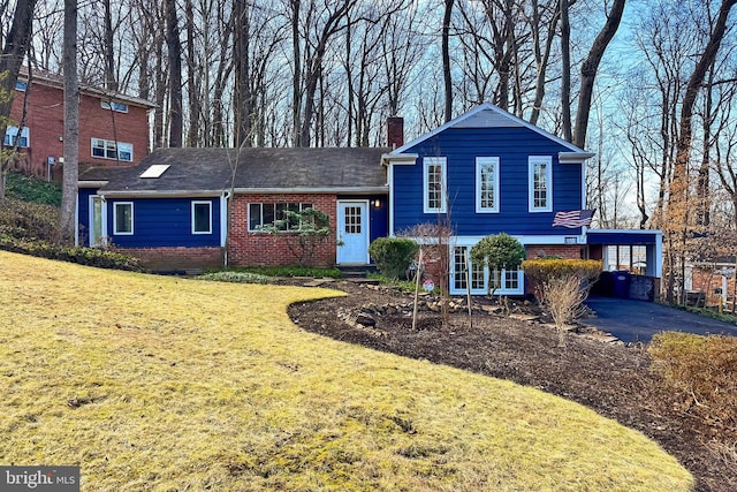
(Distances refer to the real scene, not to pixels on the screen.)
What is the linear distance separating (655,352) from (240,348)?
15.0 ft

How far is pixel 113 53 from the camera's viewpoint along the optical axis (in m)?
24.5

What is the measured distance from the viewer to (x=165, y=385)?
3.71 meters

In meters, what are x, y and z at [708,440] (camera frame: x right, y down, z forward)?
(2.95, 1.69, 4.02)

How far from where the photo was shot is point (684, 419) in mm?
4406

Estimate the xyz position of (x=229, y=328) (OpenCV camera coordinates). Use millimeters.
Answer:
(-1710, 1022, 5719)

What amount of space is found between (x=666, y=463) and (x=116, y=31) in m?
29.9

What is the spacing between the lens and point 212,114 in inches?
1108

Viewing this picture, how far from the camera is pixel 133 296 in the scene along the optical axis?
6.65m

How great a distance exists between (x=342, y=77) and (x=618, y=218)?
2189 centimetres

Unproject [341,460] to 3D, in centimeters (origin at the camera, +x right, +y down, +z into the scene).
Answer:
(-17, 137, 297)

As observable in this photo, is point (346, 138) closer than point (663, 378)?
No

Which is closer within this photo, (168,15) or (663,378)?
(663,378)

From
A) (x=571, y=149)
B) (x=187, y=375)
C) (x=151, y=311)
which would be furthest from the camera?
(x=571, y=149)

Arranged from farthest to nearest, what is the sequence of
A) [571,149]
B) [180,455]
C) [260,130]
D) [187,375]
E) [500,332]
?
1. [260,130]
2. [571,149]
3. [500,332]
4. [187,375]
5. [180,455]

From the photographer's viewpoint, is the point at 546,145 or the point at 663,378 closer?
the point at 663,378

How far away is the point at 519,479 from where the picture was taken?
3.04 metres

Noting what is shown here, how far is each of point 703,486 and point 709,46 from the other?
20.7 metres

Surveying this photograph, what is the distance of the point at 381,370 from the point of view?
481 centimetres

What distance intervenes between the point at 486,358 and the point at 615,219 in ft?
105

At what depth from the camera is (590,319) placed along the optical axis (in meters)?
10.8

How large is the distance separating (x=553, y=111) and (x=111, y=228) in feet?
74.1

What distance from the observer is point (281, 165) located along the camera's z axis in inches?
661
